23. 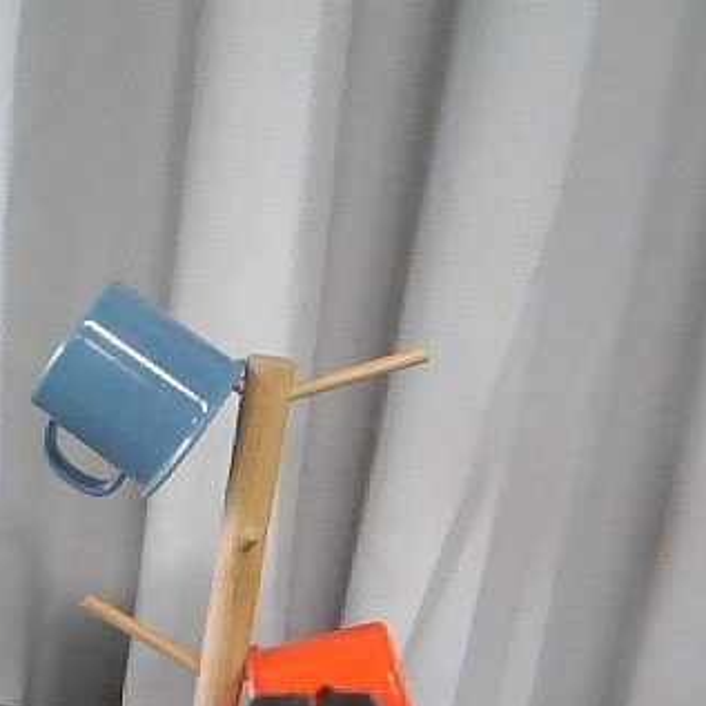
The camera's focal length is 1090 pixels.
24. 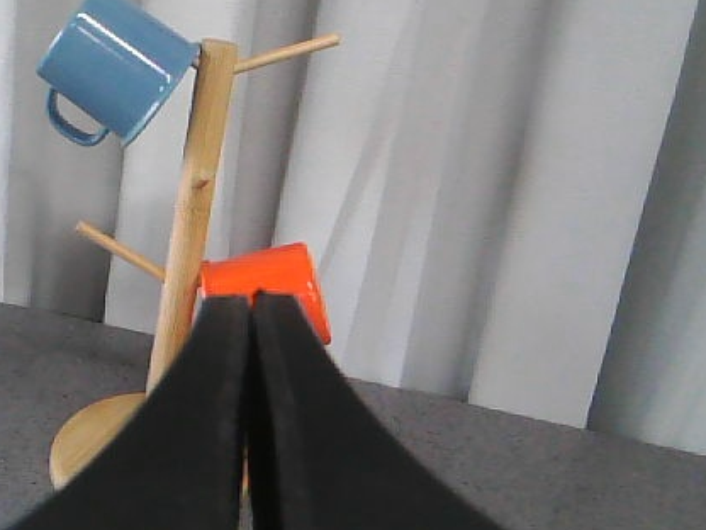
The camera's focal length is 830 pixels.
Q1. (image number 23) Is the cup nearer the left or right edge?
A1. left

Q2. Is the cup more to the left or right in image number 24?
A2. left

